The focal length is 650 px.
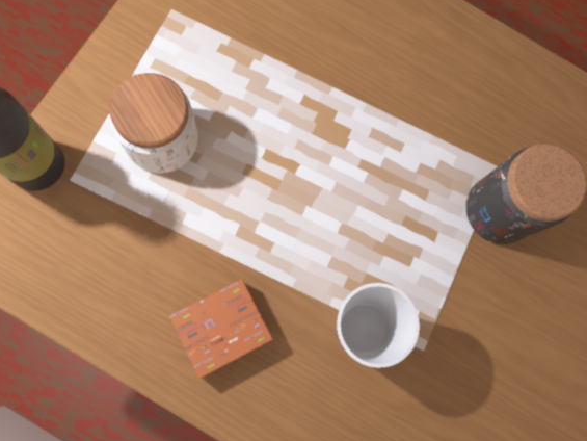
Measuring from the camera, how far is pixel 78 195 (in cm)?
69.9

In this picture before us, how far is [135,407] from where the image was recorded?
4.148 ft

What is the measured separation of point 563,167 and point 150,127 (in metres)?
0.392

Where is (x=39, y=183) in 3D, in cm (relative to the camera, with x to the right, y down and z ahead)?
(-26.0, -3.8, 67.7)

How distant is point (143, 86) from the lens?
62.8cm

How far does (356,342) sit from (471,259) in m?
0.159

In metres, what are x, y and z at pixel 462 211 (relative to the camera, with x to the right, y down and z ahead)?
(0.191, -0.010, 0.722)

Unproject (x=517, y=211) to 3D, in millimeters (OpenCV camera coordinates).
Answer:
(213, -8, 607)

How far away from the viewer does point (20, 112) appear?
570mm

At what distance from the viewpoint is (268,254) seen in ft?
2.291

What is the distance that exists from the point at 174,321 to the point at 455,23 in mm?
476

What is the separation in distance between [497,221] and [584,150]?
18.7 centimetres

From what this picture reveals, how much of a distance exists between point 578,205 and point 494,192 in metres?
0.079

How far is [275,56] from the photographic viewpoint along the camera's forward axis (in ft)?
2.449

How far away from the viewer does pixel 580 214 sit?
0.732 metres

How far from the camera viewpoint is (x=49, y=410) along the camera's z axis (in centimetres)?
125.3

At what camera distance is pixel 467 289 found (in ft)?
2.316

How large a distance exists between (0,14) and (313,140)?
100.1 centimetres
